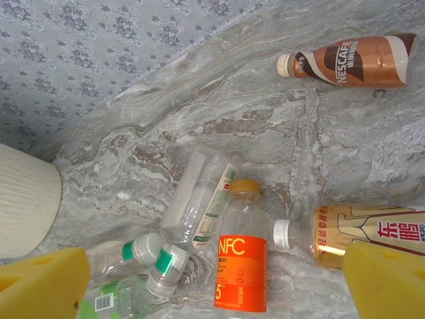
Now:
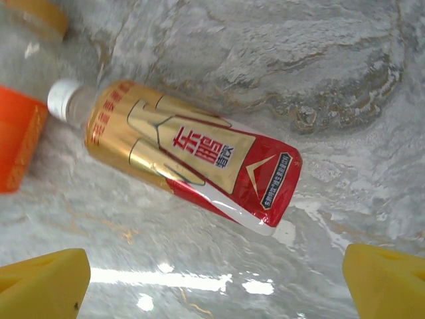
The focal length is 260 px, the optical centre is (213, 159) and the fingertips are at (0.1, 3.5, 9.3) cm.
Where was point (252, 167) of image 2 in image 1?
out of view
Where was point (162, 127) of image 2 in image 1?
[365, 226]
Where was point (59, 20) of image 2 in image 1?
[257, 187]
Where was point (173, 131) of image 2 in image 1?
[374, 227]
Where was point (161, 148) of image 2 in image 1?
[372, 241]
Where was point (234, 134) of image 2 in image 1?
[420, 215]
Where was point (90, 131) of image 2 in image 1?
[316, 245]
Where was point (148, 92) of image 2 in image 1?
[340, 208]
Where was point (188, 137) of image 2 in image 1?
[388, 227]
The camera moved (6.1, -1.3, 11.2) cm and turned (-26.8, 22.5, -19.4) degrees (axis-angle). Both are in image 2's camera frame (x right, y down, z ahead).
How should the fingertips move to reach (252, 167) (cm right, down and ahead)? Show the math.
Same point in image 1: out of view, so can't triangulate
Depth by eye ≈ 16.3 cm
Right of the camera = (x - centre x) × depth / focal length = (252 - 213) × 16.3 / 260 = 2.4 cm
Down from the camera = (y - centre y) × depth / focal length = (167 - 159) × 16.3 / 260 = 0.5 cm
Offset = (right, down, depth) - fingertips = (2.4, 0.5, 16.3) - (0.1, 3.5, 9.3) = (2.3, -3.0, 7.0) cm
Between the fingers? no
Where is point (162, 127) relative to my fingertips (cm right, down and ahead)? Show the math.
Same point in image 1: (365, 226)
Lens distortion: small
Without the rotation = (365, 226) rotated by (26.8, -22.5, 19.4) degrees = (240, 126)
Shift in x = 240 - 162 = 78 px
Pixels from centre = 240 - 213 = 27 px
Depth = (focal length × move right - pixels from centre × move ahead) / shift = (260 × 6.1 - 27 × 11.2) / 78 = (1586 - 302.4) / 78 = 1283.6 / 78 = 16.5 cm
Right of the camera = (x - centre x) × depth / focal length = (162 - 213) × 16.5 / 260 = -3.2 cm
Down from the camera = (y - centre y) × depth / focal length = (127 - 159) × 16.5 / 260 = -2.0 cm
Offset = (right, down, depth) - fingertips = (-3.2, -2.0, 16.5) - (0.1, 3.5, 9.3) = (-3.3, -5.5, 7.2) cm
Between the fingers? no
